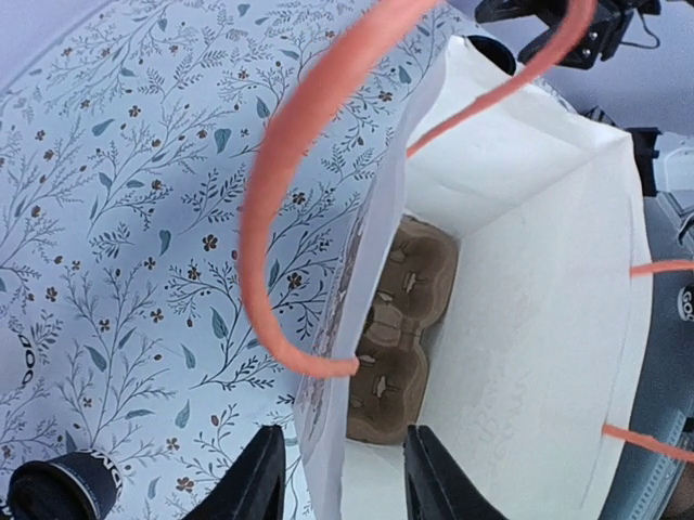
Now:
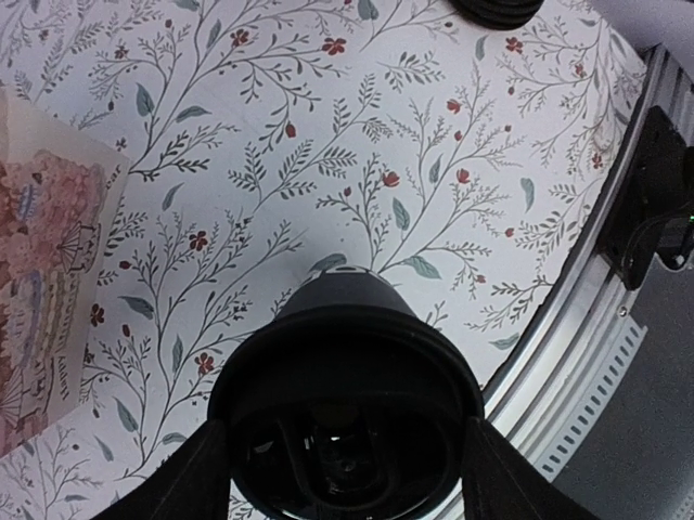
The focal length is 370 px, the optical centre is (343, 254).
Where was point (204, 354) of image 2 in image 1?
[295, 274]
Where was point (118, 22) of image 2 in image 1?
[239, 54]
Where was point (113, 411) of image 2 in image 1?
[207, 320]
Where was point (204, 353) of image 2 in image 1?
[295, 273]
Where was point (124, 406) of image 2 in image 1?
[219, 315]
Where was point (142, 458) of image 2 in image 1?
[224, 363]
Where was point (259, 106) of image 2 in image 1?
[341, 125]
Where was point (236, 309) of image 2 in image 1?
[322, 243]
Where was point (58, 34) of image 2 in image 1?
[187, 51]
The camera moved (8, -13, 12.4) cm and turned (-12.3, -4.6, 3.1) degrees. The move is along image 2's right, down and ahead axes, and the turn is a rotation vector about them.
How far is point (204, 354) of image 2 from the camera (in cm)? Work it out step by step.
Match in image 1: (295, 274)
Lens distortion: too large to triangulate
Estimated depth ≈ 24.6 cm
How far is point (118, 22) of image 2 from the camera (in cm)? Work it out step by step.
Match in image 1: (239, 54)
Lens distortion: too large to triangulate
Estimated depth ≈ 24.0 cm
